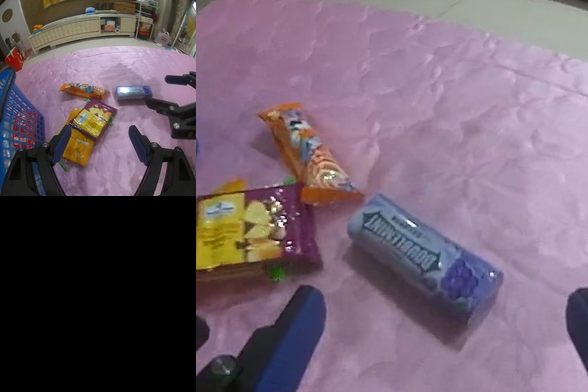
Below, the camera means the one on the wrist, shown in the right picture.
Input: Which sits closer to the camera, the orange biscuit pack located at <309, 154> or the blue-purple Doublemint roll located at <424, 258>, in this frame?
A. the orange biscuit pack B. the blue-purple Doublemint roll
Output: B. the blue-purple Doublemint roll
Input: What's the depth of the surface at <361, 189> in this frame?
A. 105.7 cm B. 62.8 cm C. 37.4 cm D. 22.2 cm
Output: D. 22.2 cm
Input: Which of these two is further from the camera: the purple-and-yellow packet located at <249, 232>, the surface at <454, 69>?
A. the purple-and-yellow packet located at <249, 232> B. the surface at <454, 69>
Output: B. the surface at <454, 69>
